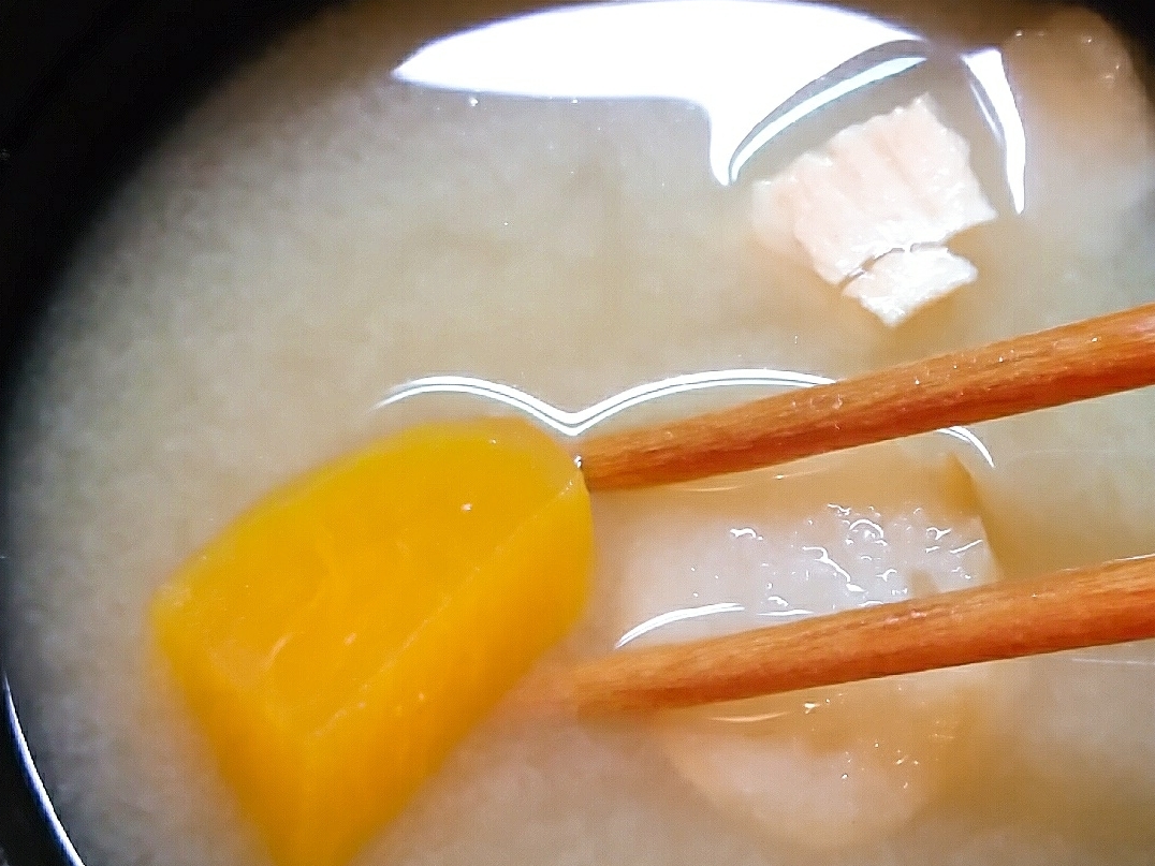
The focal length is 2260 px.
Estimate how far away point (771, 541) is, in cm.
16.3
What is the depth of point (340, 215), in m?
0.166
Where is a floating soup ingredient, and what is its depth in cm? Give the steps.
Position in the image: (375, 625)
Edge pixels: (229, 779), (546, 440)
Size in pixels = √((546 - 229)² + (779 - 440)²) = 464 px
Real size ≈ 3.1 cm
Distance = focal length × real size / size in pixels = 2260 × 3.1 / 464 = 15.1 cm
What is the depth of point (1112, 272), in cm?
16.8
